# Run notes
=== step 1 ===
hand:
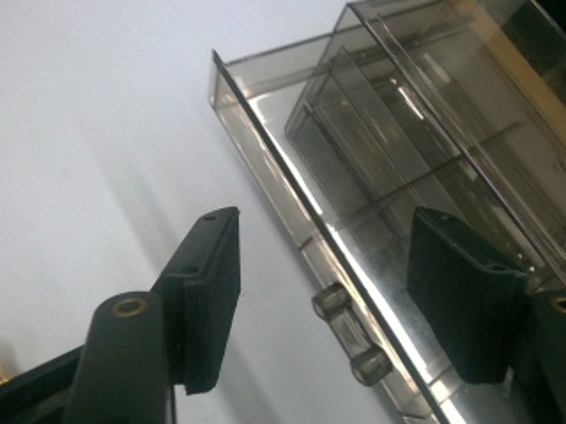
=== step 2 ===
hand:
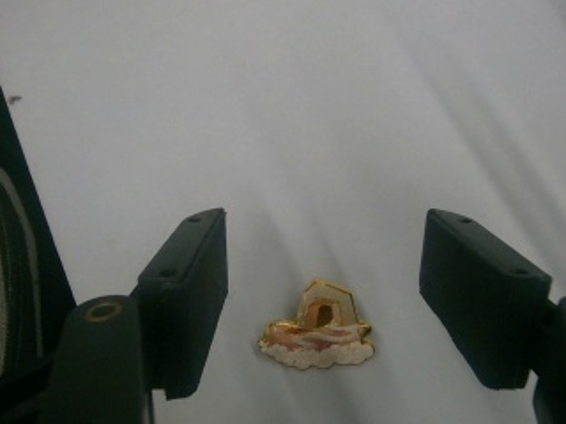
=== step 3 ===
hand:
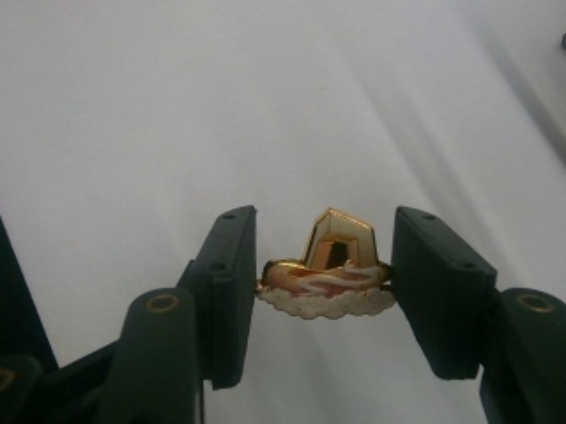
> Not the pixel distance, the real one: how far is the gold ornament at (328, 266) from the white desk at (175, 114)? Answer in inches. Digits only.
4.2
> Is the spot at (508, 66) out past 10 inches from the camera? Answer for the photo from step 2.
nope
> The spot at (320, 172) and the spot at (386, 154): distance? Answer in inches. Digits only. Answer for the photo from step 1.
2.2
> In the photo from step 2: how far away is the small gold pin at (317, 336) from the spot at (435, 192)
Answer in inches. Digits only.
2.8
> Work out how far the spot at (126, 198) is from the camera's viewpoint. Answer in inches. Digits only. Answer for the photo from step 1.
8.3
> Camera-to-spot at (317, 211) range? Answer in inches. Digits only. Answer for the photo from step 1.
5.3
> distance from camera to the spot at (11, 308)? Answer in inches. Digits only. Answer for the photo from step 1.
6.9
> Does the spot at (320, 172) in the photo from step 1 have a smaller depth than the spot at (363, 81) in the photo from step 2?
nope
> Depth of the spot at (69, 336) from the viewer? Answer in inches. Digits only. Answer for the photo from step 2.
2.3
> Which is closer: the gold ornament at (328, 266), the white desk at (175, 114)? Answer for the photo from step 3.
gold ornament
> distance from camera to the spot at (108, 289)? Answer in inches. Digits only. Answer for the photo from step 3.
5.7
